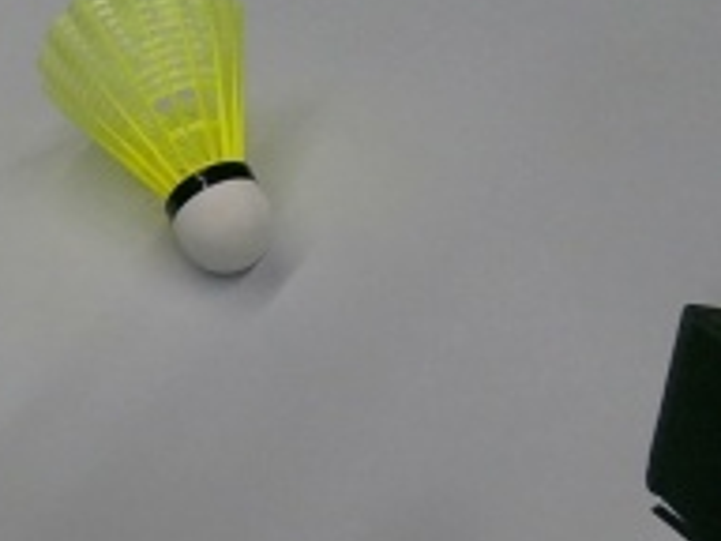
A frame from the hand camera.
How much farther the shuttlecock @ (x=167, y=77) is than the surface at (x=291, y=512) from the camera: 4.1 centimeters.
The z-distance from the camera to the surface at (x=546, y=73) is 31.0 centimeters.
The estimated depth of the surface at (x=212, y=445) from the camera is 18.9 centimeters.
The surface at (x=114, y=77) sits 22.1 centimeters from the camera.
